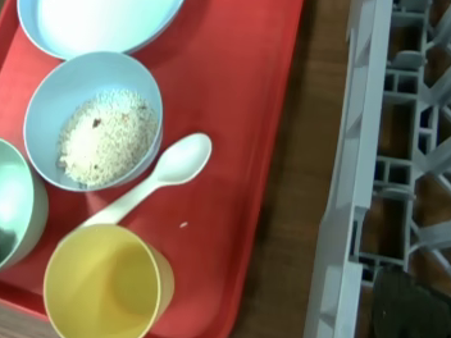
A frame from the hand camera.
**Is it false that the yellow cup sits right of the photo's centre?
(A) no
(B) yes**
B

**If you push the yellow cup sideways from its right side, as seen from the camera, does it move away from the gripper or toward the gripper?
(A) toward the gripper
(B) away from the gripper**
B

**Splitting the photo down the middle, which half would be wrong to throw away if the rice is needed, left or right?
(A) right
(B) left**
B

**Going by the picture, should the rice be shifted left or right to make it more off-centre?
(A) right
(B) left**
B

